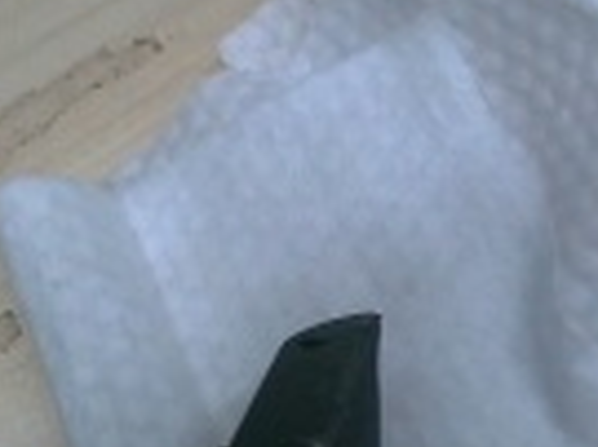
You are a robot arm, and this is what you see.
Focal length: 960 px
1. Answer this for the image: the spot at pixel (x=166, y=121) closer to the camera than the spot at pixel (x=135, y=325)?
nope
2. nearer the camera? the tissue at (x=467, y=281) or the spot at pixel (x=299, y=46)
tissue at (x=467, y=281)
